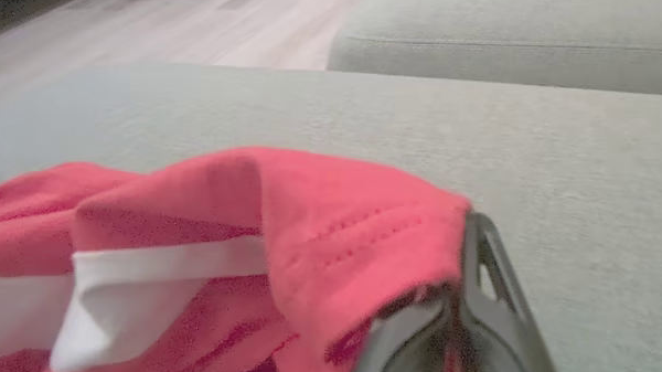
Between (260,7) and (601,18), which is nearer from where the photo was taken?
(601,18)

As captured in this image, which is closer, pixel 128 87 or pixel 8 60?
pixel 128 87

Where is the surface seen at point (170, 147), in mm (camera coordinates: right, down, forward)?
(-102, -25, 384)

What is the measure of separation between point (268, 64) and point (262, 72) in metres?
1.024

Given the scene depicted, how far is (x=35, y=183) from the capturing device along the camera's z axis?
0.231m

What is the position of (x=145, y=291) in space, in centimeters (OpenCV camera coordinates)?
(-5.1, 3.0, 16.6)

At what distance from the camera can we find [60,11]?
2336mm

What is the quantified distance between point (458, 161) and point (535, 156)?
0.042m

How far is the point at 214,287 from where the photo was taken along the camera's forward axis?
0.564 feet

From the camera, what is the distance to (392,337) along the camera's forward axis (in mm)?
77

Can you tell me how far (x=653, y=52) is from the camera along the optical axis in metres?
0.448

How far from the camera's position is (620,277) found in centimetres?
19.8

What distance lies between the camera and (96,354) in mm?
164

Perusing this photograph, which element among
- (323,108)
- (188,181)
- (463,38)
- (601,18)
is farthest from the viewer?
(463,38)

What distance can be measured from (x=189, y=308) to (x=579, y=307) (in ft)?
0.449

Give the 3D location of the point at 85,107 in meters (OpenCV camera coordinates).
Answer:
(-0.195, -0.063, 0.488)

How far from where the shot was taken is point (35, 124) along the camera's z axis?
483mm

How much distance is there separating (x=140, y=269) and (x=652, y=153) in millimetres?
244

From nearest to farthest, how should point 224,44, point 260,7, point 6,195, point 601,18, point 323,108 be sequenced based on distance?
point 6,195
point 323,108
point 601,18
point 224,44
point 260,7

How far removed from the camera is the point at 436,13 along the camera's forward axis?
576mm

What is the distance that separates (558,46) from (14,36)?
2.168 meters

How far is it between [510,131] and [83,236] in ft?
0.752

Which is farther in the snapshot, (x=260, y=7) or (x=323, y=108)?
(x=260, y=7)
